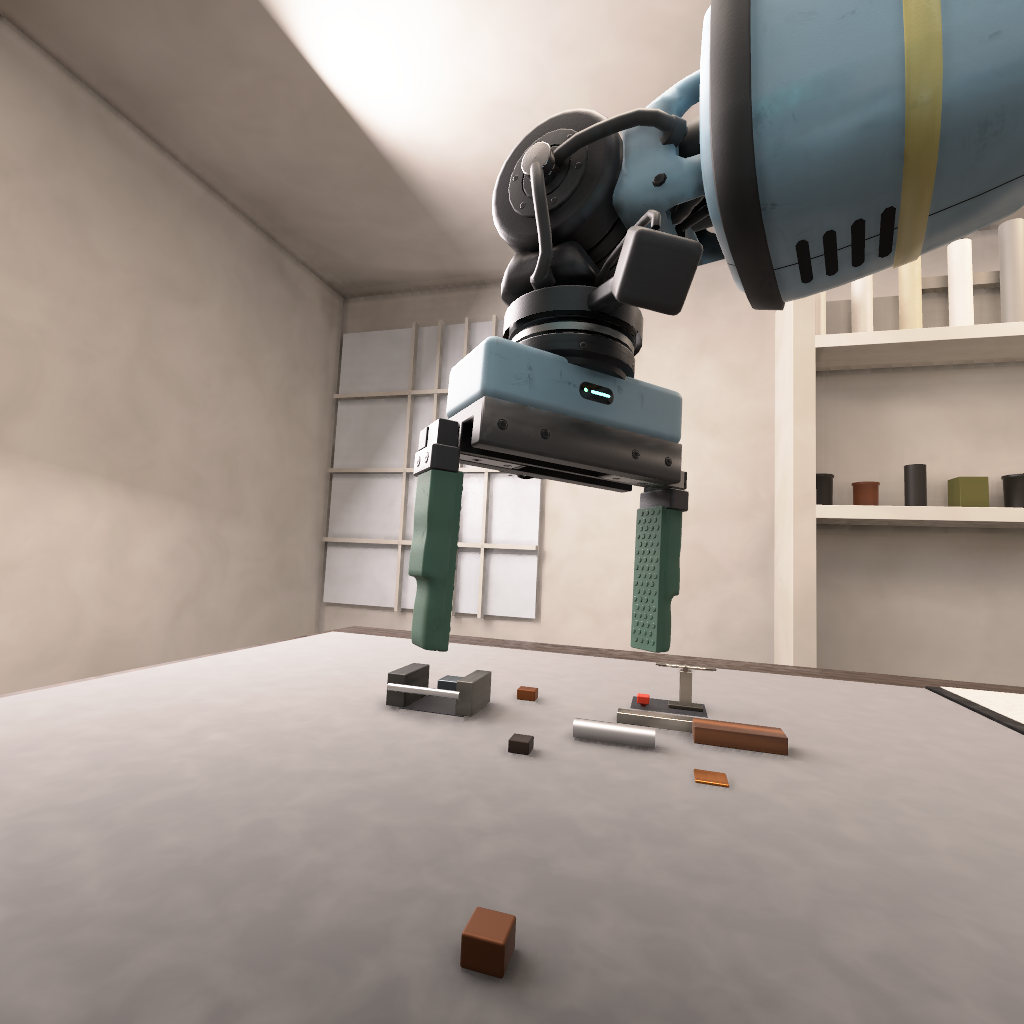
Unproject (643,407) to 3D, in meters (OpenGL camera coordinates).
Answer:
(0.063, 0.050, -0.255)

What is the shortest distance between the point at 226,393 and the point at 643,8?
2613 mm

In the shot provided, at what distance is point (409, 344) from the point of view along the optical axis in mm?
3812

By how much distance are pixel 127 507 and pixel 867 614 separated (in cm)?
327.5

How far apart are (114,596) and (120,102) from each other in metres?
2.196

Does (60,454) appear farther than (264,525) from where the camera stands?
No

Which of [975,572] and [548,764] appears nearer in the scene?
[548,764]

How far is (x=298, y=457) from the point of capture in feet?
11.800

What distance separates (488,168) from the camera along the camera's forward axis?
2.628 meters

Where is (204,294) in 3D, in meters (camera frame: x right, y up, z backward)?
(-1.655, 1.171, -2.846)

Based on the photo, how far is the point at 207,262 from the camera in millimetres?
2860

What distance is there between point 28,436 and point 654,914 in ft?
8.793

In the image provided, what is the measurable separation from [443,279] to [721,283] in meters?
1.844

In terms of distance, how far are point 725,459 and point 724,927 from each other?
10.057ft

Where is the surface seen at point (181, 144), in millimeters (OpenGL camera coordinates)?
(-1602, 1782, -2563)

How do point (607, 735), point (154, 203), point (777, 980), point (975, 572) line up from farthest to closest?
point (154, 203) → point (975, 572) → point (607, 735) → point (777, 980)

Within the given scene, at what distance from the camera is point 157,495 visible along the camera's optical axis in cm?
260.6

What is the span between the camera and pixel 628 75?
82.36 inches

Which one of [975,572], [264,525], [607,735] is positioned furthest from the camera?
[264,525]

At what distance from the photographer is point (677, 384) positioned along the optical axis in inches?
129.88

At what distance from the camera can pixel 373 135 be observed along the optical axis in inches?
96.57

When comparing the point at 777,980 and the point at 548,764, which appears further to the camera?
the point at 548,764

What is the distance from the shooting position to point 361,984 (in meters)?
0.329
